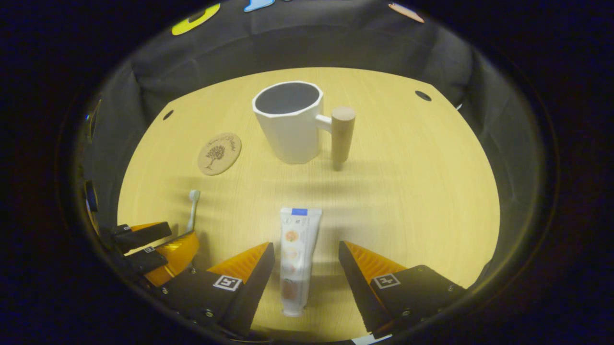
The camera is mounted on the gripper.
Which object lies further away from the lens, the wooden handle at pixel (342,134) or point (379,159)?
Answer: point (379,159)
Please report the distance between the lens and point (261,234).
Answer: about 18.2 cm
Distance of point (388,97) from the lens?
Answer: about 29.5 cm
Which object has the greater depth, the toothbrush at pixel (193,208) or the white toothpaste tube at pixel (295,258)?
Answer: the toothbrush
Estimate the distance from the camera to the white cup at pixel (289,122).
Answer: about 15.1 cm
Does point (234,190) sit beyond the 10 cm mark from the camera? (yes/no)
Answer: yes
